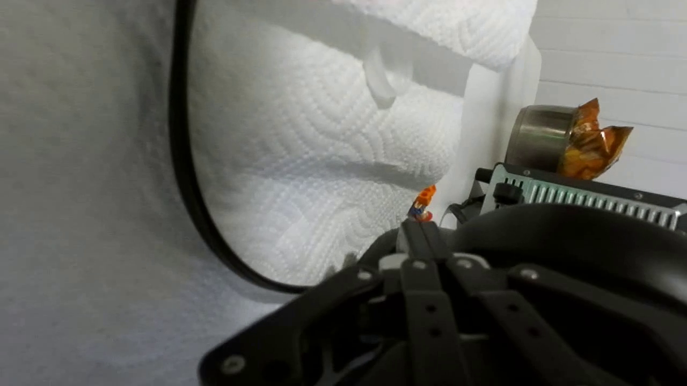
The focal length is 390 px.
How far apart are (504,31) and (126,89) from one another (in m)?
0.177

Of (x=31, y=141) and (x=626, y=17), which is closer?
(x=31, y=141)

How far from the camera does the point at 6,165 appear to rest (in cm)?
7.9

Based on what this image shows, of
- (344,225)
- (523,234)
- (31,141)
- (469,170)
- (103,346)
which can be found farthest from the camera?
(469,170)

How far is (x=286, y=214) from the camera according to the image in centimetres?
15.7

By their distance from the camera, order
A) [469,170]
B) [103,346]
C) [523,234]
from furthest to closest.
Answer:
[469,170] → [523,234] → [103,346]

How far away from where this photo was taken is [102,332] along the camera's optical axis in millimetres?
105

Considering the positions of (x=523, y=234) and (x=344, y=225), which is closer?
(x=523, y=234)

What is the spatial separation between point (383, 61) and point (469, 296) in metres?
0.100

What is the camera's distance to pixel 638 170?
105.7 cm

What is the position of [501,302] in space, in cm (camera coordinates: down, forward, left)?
(2.6, 9.7, -3.8)

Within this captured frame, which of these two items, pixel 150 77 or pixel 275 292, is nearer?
pixel 150 77

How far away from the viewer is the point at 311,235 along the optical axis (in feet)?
0.583

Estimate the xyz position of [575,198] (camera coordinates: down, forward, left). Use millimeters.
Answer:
(3, 400, -231)

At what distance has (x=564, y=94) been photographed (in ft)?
3.635

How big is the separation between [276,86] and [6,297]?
8.9cm

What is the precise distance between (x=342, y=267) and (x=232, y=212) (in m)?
0.092

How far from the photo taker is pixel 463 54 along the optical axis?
0.189 meters

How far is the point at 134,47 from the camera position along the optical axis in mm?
95

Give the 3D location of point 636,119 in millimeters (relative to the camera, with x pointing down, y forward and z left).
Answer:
(-199, 1031, -757)

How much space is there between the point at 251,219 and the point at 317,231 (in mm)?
45

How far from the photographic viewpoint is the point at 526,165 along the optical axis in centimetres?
57.9

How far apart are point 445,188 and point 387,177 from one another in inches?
6.75
